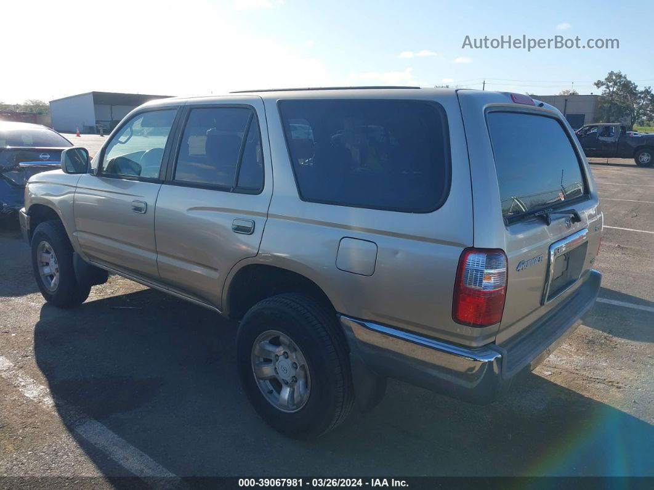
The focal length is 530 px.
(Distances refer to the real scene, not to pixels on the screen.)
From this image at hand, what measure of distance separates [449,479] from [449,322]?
3.16 ft

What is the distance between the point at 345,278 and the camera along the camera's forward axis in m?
2.71

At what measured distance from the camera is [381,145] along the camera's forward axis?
8.97 ft

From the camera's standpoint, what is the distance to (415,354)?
8.43 ft

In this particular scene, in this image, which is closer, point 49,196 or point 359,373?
point 359,373

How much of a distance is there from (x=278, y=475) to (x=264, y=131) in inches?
77.6

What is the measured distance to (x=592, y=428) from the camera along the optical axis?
3.30m

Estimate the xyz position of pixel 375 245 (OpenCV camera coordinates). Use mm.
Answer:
(238, 0, 2598)

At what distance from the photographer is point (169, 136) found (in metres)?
3.88

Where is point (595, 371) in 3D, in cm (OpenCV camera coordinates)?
(204, 97, 402)

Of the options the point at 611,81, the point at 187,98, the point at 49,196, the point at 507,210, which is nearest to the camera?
the point at 507,210

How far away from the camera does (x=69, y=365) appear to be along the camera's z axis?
4.01 meters

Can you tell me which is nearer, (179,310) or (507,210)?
(507,210)

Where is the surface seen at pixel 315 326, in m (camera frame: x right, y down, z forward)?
(-0.06, 0.44, 2.85)

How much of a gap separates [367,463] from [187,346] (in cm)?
204

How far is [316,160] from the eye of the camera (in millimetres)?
2988

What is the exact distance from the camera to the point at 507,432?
3.24 m

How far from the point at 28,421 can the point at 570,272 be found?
3.47 metres

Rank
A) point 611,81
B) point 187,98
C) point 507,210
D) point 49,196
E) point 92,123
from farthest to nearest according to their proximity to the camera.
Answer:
point 611,81, point 92,123, point 49,196, point 187,98, point 507,210

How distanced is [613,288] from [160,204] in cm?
499

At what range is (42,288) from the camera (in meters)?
5.20

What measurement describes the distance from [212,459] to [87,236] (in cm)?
246

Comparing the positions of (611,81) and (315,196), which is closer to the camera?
(315,196)
